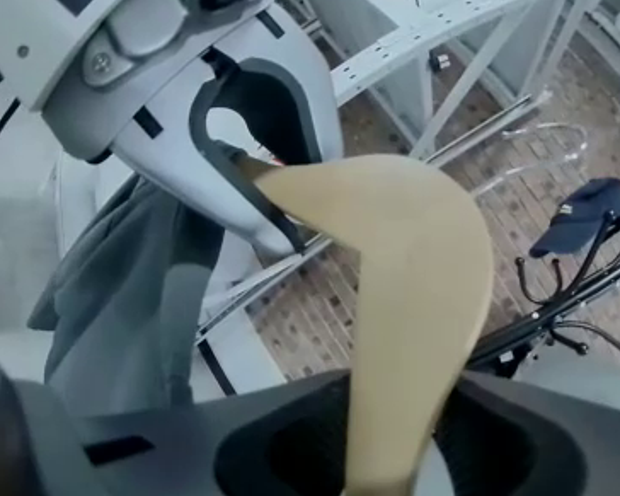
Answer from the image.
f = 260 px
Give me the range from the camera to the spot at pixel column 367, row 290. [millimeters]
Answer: Roughly 91 millimeters
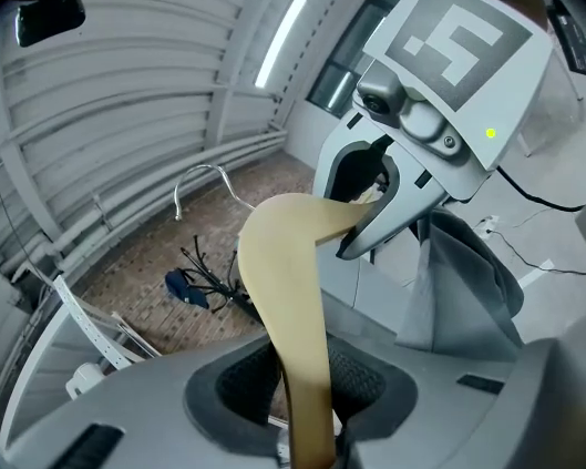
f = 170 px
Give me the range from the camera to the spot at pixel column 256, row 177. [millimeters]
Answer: Roughly 2463 millimeters
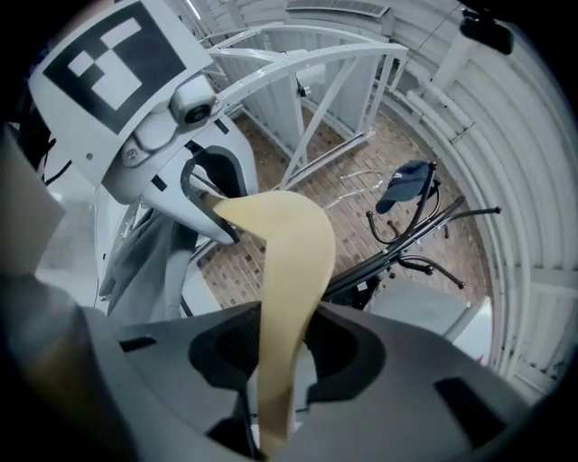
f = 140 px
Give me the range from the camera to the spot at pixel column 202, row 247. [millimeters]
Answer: Roughly 796 millimeters
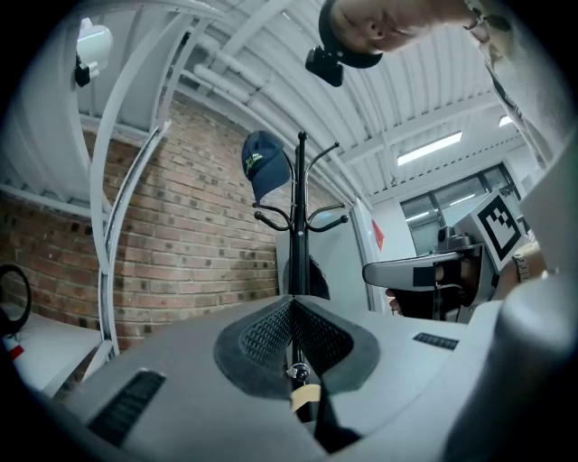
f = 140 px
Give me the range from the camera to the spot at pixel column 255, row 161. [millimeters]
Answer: Roughly 317 millimeters
